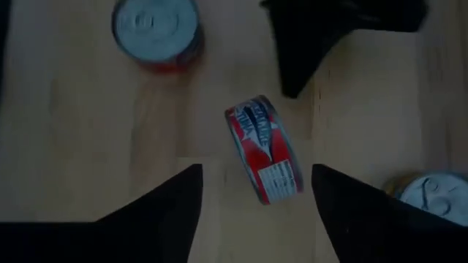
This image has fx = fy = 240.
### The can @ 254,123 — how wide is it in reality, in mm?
34

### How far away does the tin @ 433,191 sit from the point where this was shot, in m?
0.202

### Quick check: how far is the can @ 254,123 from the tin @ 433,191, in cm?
17.3

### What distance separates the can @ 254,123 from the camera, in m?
0.158

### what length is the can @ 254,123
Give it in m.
0.071

